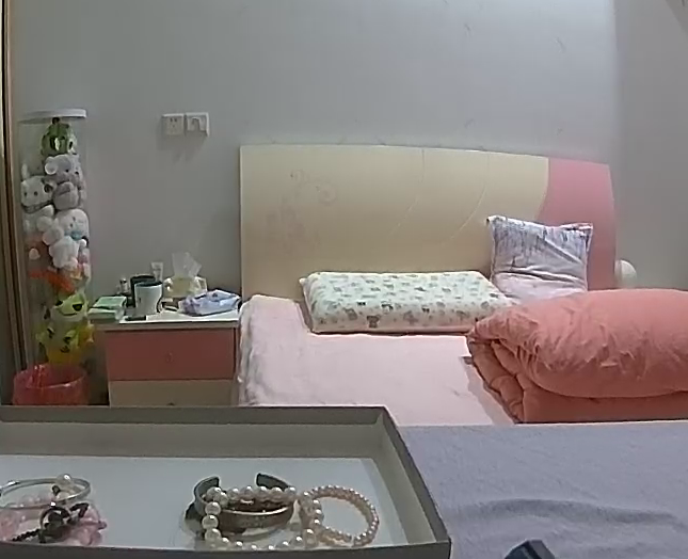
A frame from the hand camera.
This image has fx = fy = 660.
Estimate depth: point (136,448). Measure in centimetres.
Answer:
48.7
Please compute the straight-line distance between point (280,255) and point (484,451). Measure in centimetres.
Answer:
189.9
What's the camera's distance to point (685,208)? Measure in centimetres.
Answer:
264.9
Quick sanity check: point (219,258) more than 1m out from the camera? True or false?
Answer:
true
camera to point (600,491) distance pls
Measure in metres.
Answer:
0.454
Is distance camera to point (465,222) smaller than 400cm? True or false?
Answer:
true
